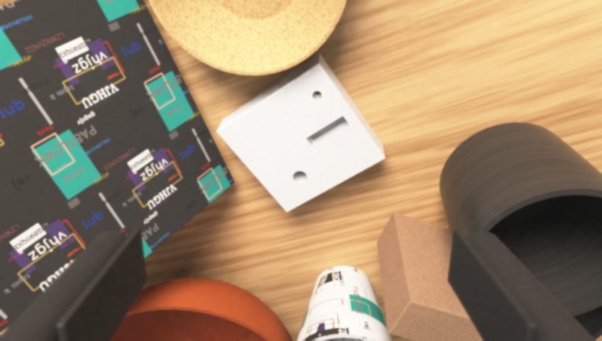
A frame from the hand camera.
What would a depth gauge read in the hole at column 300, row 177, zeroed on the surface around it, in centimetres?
1.1

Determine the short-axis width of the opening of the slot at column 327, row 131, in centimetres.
0.7

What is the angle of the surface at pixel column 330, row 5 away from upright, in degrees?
38

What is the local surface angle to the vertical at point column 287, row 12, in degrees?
49

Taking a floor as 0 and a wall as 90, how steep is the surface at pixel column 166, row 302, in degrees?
88

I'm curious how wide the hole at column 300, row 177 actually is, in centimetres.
0.9

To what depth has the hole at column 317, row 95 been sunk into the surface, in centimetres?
0.8

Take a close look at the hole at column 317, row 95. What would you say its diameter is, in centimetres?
0.5

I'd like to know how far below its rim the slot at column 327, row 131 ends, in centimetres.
0.8

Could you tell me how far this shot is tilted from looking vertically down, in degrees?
31

